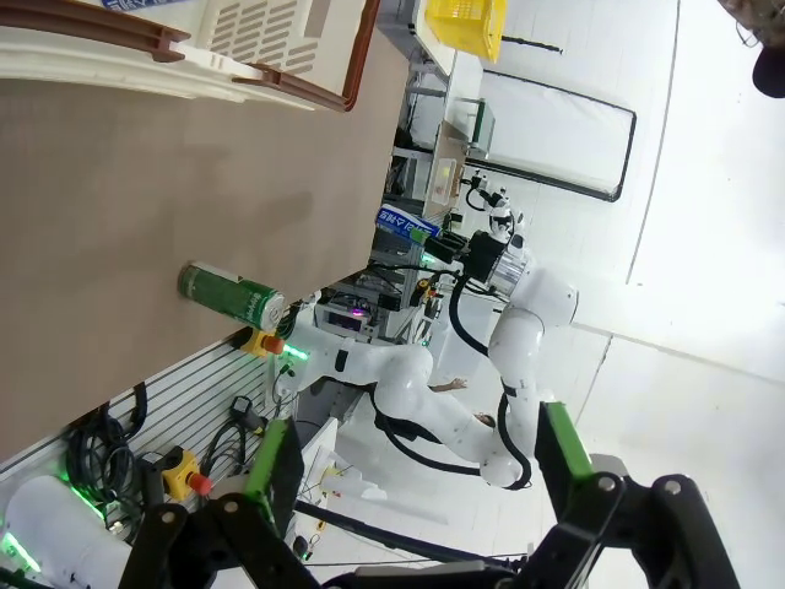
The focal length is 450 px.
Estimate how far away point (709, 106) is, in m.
3.405
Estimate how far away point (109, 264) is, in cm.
39.8
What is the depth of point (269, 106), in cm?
58.7
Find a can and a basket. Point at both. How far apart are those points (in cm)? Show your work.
Can: pixel (241, 300), depth ≈ 49.8 cm
Basket: pixel (470, 25), depth ≈ 111.7 cm
Offset in the image plane ≈ 90.1 cm
Depth offset = 111.7 − 49.8 = 61.9 cm
Distance = √(offset in the image plane² + depth offset²) = √(90.1² + 61.9²) = 109.3 cm
